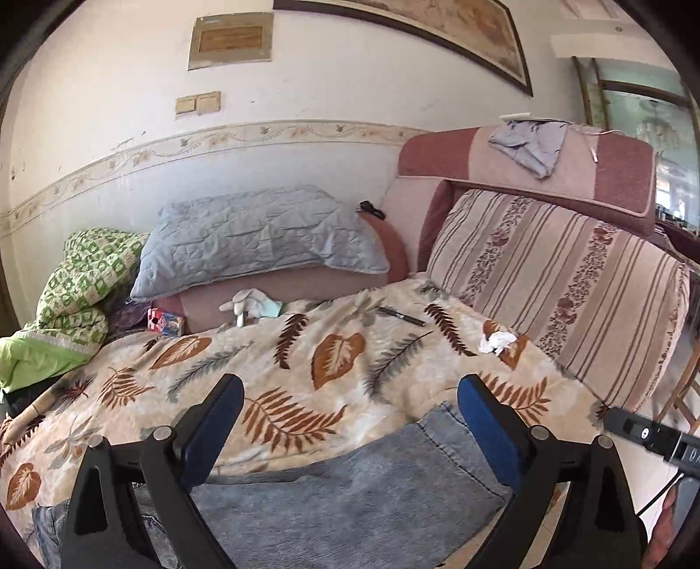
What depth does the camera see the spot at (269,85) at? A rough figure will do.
It's 0.73 m away.
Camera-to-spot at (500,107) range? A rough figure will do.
1.18 m from the camera.
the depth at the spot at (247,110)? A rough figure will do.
I'd say 0.74 m.
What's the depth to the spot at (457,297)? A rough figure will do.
Approximately 0.69 m.
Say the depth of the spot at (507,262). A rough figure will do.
0.57 m.
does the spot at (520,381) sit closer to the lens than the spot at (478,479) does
no
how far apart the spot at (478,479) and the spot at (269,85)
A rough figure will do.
Close to 1.22 m.
